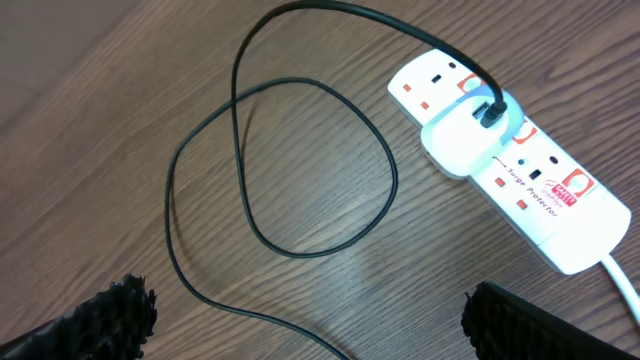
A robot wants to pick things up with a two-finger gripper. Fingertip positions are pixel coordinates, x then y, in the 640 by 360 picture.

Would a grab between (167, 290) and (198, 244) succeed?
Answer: Yes

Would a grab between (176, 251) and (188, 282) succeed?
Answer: No

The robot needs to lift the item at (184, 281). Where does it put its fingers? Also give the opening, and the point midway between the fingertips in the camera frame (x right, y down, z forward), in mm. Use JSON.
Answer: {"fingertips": [[171, 277], [193, 256]], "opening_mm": 36, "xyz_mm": [-144, 95, 345]}

